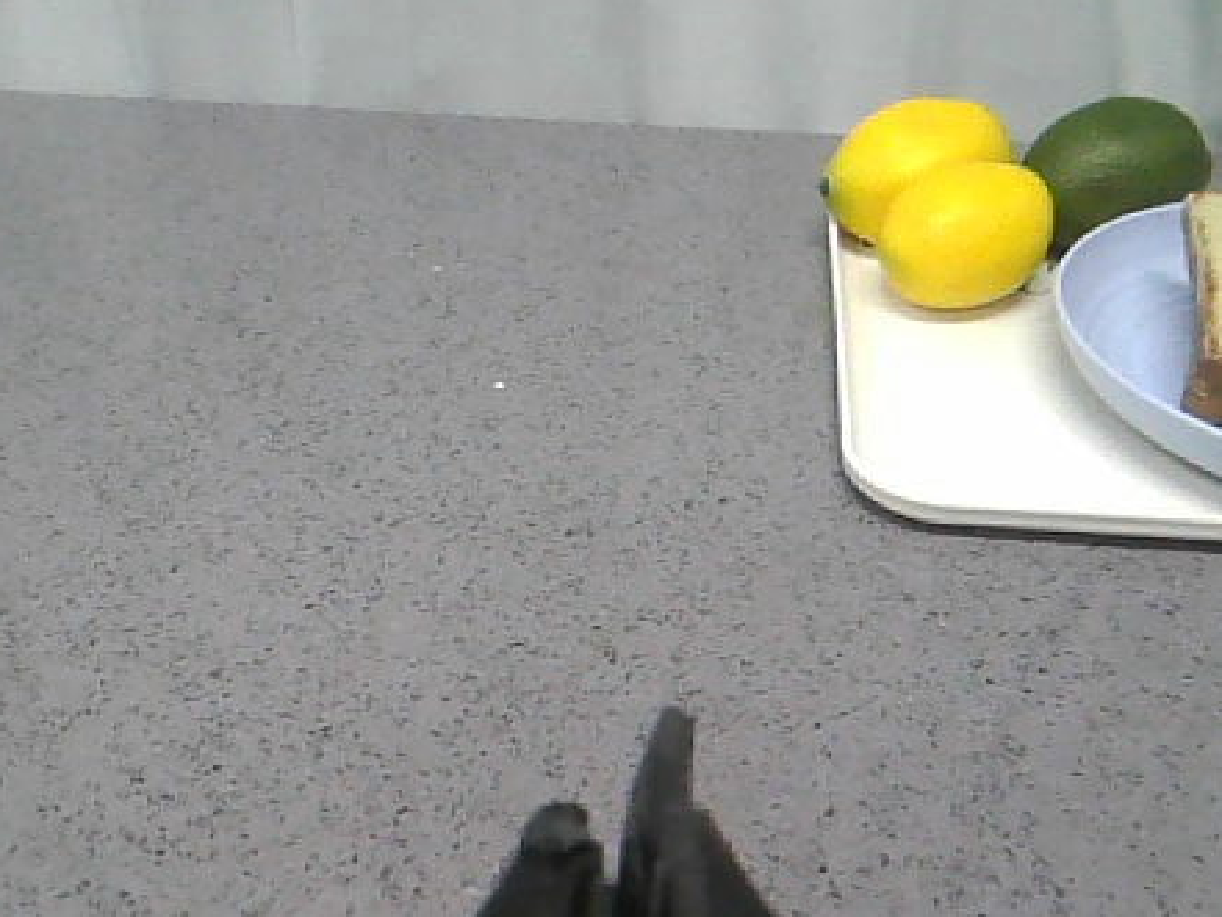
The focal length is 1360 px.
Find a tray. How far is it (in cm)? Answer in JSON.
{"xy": [971, 419], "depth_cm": 51.5}
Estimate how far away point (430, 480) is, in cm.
47.9
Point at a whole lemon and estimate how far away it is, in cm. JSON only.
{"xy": [907, 137], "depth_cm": 58.9}
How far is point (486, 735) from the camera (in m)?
0.38
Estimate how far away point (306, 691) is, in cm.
39.5
